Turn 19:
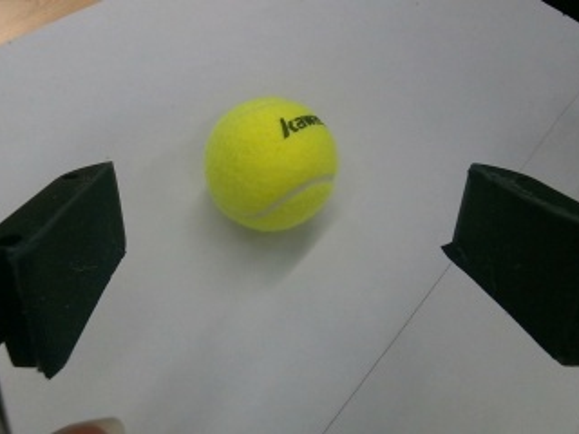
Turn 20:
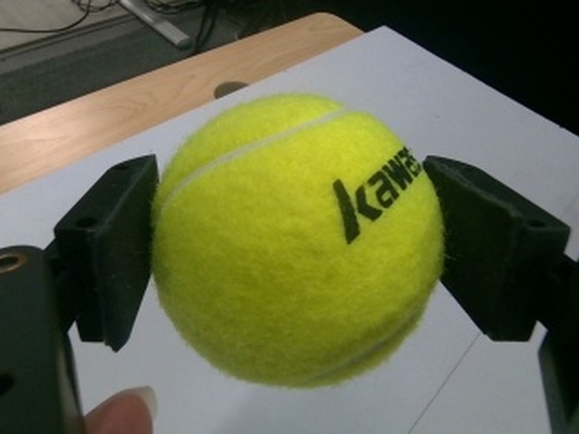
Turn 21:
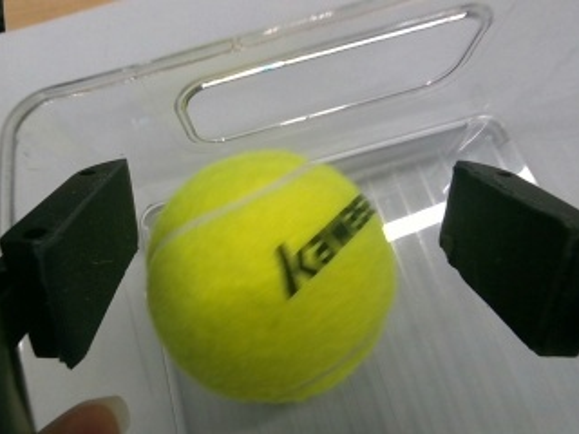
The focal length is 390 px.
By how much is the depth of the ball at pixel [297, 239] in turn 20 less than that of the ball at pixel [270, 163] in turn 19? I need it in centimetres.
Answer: 9.1 cm
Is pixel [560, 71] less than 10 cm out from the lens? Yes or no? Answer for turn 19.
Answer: no
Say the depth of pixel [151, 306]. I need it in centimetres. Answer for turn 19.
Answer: approximately 18.6 cm
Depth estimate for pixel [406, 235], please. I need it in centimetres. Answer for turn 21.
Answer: approximately 15.3 cm
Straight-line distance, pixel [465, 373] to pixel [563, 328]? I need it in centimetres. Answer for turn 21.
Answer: approximately 7.1 cm
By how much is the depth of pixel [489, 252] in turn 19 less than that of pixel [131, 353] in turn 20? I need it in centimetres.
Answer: 13.4 cm
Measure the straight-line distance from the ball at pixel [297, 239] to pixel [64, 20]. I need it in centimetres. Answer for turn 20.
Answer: approximately 208.1 cm
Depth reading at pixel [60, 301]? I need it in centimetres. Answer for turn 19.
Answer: approximately 7.0 cm
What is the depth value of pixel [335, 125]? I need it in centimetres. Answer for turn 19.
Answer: approximately 26.3 cm
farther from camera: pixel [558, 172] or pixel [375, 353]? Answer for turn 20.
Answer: pixel [558, 172]
